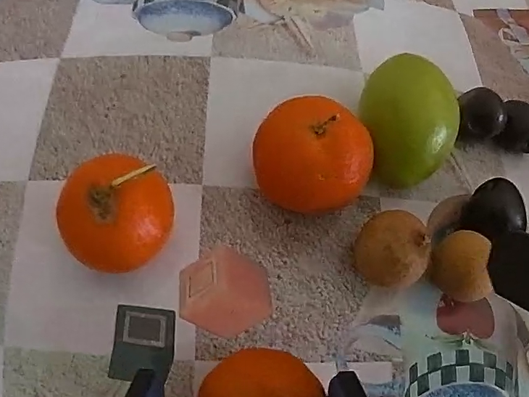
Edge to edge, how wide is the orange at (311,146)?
3.9 cm
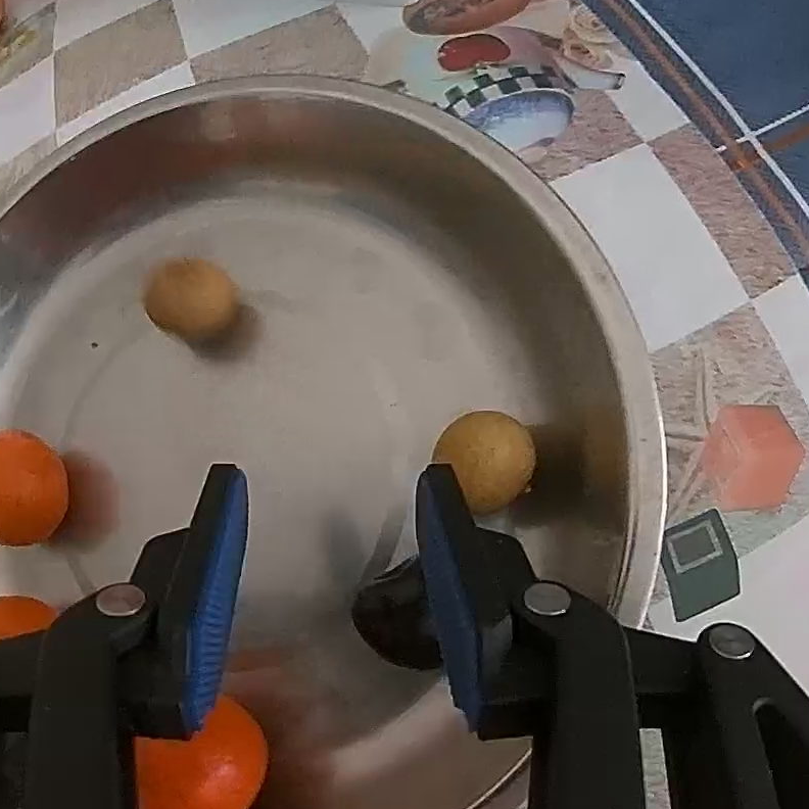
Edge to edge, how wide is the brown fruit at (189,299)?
2.8 cm
